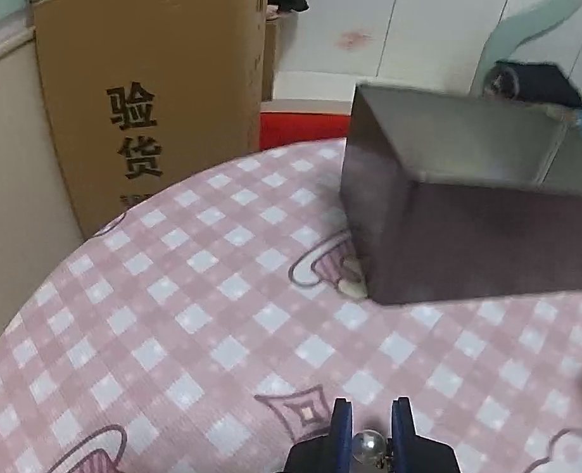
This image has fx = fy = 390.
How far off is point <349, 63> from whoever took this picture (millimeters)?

Estimated at 1378 mm.

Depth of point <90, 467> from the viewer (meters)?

Approximately 0.113 m.

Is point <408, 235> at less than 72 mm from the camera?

No.

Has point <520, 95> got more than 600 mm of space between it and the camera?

Yes.

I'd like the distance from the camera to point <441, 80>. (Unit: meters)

Roughly 1.391 m from the viewpoint.

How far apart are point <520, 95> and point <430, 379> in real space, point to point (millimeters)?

About 1311 mm apart.

